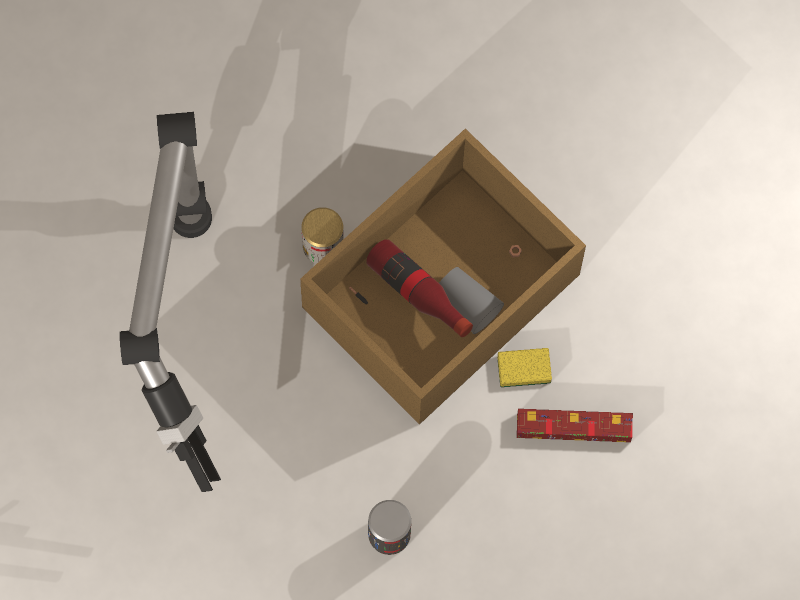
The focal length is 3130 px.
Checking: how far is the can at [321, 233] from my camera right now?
around 5.51m
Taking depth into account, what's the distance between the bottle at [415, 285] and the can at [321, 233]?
around 0.19m
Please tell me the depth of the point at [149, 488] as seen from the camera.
around 5.48m
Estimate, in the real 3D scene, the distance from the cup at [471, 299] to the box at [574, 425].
around 0.29m
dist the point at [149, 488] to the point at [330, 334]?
around 0.42m
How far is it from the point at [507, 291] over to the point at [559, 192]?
around 0.21m
